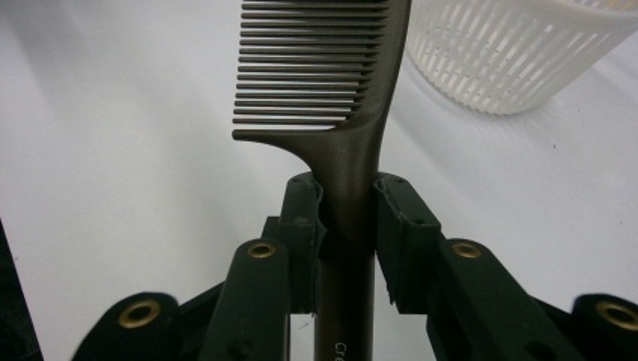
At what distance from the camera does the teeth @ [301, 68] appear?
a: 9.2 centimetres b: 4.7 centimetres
a

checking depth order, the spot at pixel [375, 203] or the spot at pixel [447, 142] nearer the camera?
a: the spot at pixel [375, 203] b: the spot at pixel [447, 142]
a

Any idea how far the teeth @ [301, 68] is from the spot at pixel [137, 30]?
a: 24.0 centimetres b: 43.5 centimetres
a

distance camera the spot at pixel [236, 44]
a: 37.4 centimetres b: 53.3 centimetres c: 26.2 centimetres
c

